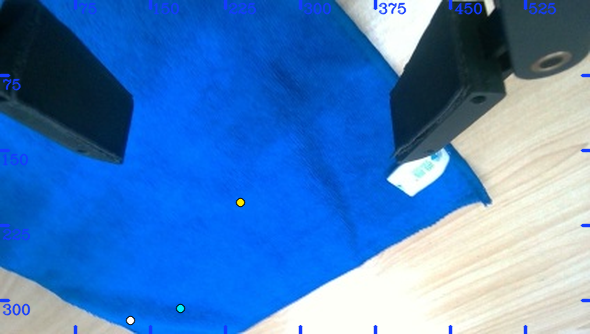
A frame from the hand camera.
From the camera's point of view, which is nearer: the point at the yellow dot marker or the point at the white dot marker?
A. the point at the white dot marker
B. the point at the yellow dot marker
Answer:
B
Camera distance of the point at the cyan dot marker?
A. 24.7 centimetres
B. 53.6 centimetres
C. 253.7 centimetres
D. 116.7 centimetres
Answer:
A
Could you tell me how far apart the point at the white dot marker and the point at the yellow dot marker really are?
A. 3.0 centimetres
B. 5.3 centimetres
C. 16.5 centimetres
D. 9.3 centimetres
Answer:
C
